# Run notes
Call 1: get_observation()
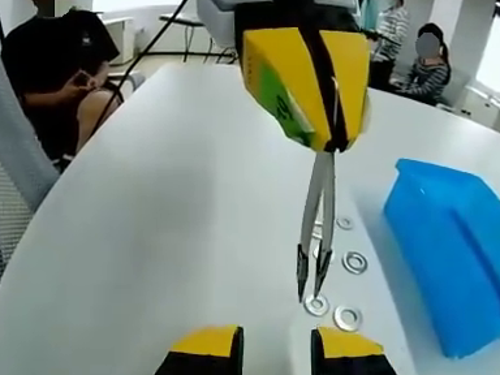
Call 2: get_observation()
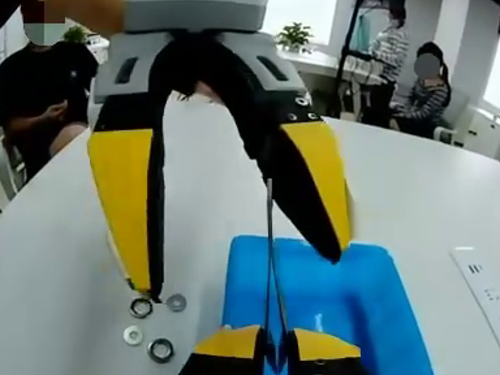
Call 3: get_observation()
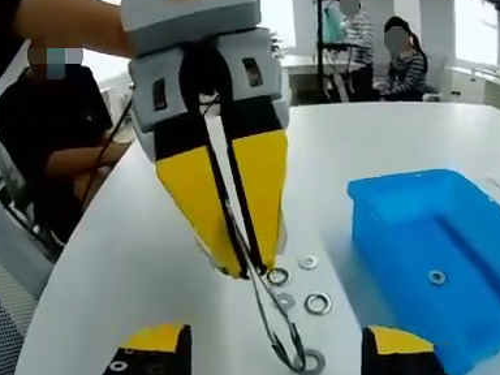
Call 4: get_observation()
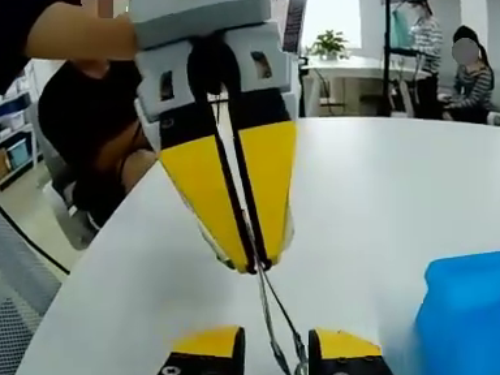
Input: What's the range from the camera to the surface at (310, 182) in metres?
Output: 0.33
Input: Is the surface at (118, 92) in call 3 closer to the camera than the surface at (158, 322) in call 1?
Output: no
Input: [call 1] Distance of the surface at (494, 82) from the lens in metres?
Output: 3.16
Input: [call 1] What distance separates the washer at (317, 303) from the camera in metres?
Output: 0.15
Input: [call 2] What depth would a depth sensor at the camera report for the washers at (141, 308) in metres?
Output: 0.19
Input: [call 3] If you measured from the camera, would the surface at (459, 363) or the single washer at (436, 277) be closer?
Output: surface at (459, 363)
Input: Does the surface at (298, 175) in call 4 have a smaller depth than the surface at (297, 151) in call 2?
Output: no
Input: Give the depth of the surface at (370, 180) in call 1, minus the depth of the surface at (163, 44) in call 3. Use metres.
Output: 0.14
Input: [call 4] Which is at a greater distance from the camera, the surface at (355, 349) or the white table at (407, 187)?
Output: white table at (407, 187)
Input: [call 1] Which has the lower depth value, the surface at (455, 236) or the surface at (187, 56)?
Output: surface at (455, 236)
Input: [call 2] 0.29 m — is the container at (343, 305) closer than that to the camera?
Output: yes
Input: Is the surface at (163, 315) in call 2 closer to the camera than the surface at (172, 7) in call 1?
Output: yes
